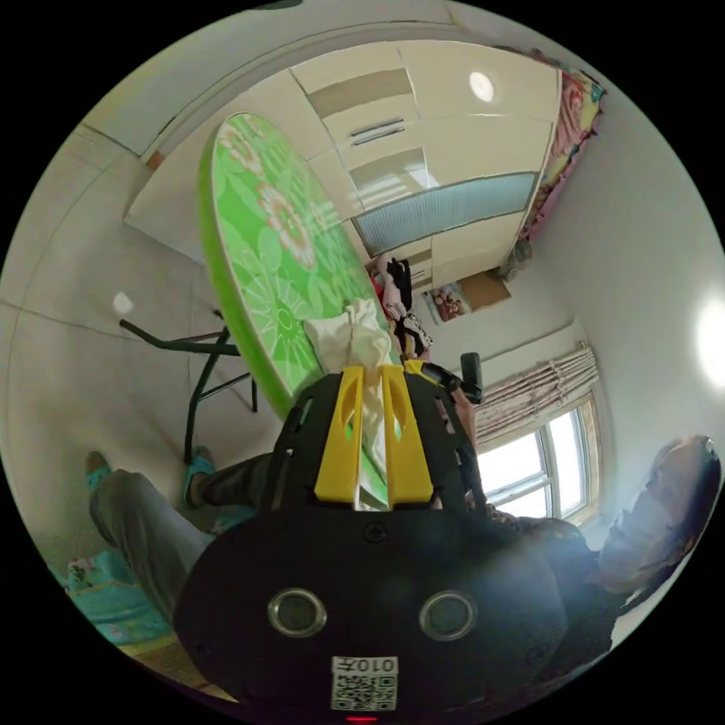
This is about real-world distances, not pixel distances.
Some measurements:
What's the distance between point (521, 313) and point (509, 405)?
4.1 feet
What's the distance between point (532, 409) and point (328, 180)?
8.9 feet
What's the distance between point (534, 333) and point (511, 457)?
5.4 feet
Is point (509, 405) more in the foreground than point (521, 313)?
yep
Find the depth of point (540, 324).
7.0 feet
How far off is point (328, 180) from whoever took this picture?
2.8 feet
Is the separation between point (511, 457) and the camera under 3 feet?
nope
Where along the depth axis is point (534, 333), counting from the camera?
7.0 feet
